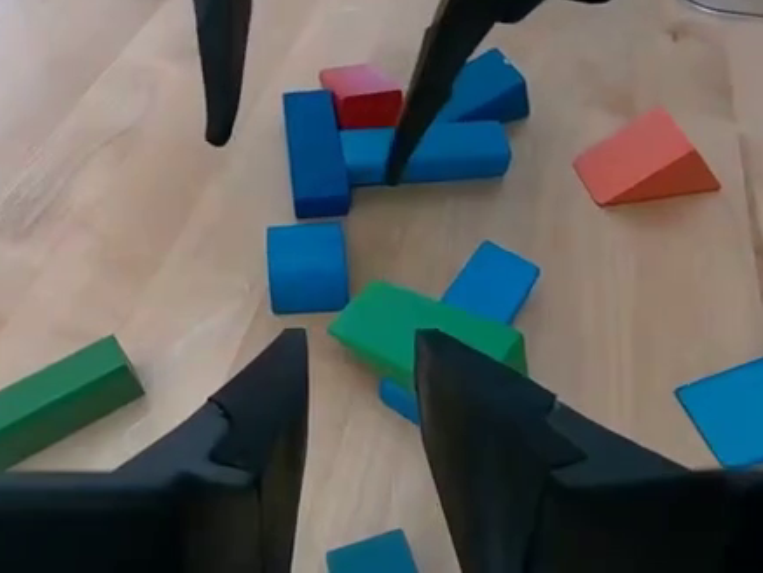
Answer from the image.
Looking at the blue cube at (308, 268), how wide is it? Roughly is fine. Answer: Approx. 30 millimetres.
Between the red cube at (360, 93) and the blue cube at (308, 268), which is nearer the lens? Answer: The blue cube.
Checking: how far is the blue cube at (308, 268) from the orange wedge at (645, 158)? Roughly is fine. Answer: Approx. 155 millimetres.
